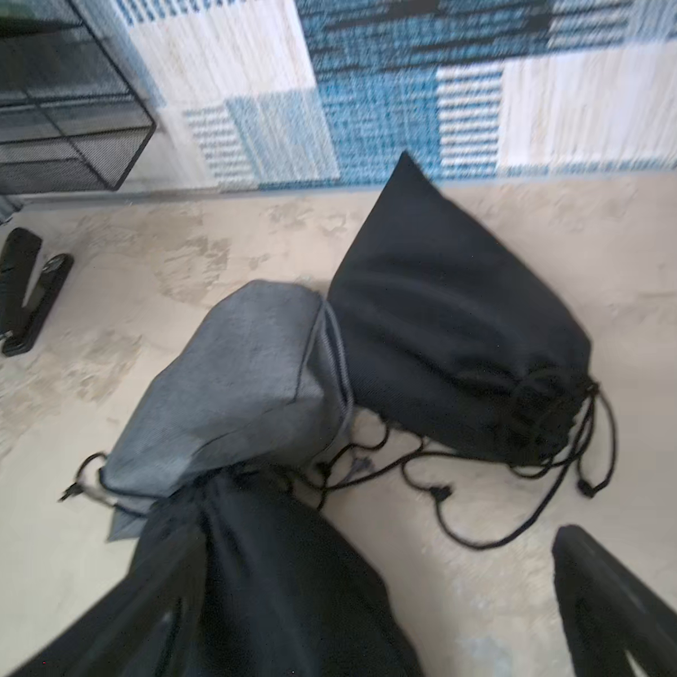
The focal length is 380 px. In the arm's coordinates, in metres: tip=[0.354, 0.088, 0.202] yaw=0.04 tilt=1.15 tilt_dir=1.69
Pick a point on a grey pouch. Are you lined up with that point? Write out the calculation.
Grey pouch: at (251, 396)
Going straight down, the gripper lands at: (434, 619)
Error right in the image ≈ -0.122 m
Error up in the image ≈ 0.125 m
Image right, in the arm's axes = (cos(yaw), sin(yaw)) = (cos(0.04), sin(0.04)) = (0.999, 0.040)
Image up, in the arm's axes = (-sin(yaw), cos(yaw)) = (-0.040, 0.999)
Move = error right × image right + error up × image up = -0.122 × (0.999, 0.040) + 0.125 × (-0.040, 0.999) = (-0.127, 0.120) m
New position = tip + move = (0.354, 0.088) + (-0.127, 0.120) = (0.227, 0.208) m
Length of the move = √((-0.127)² + 0.120²) = 0.175 m
Lined up (within 0.02 m)? 0.175 ≥ 0.02, so no
